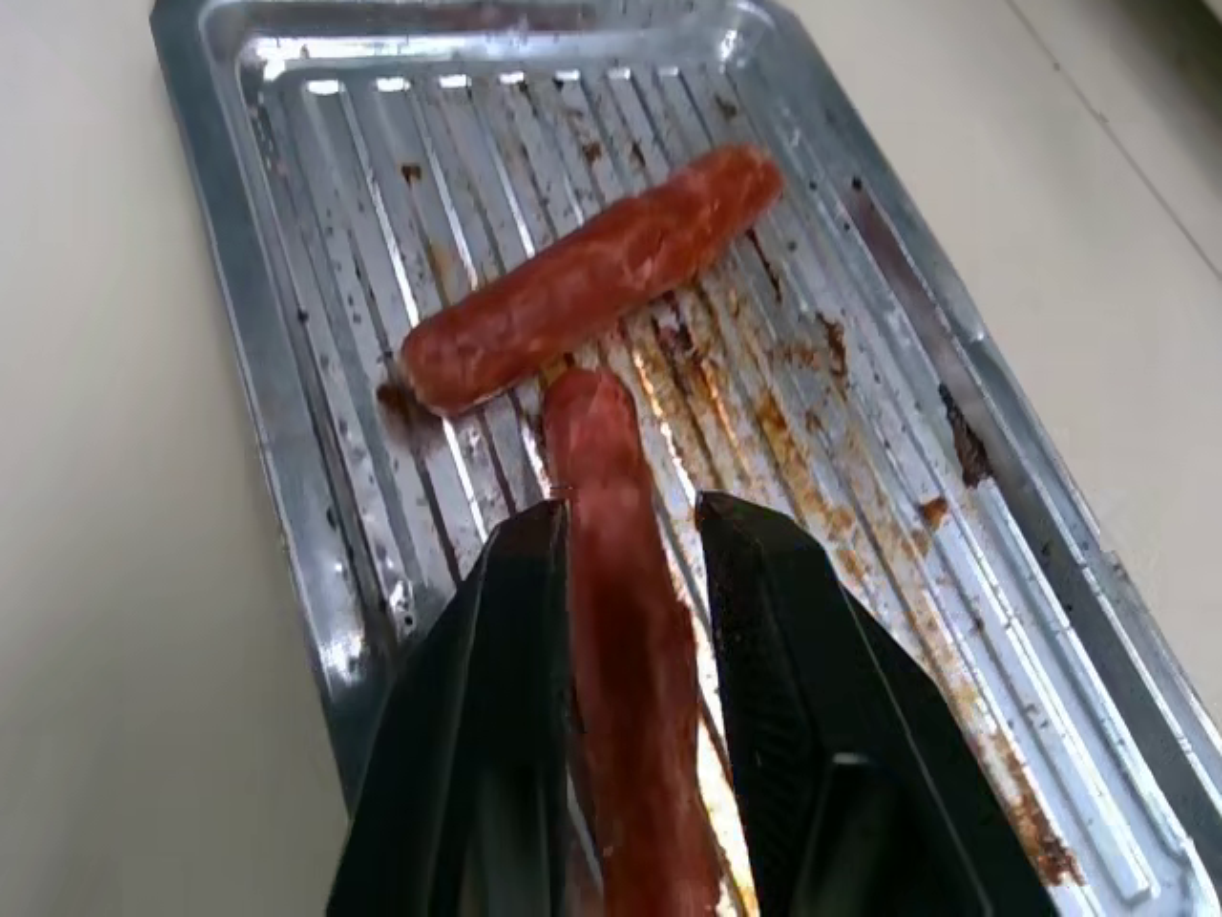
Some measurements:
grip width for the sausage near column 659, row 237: 17 mm
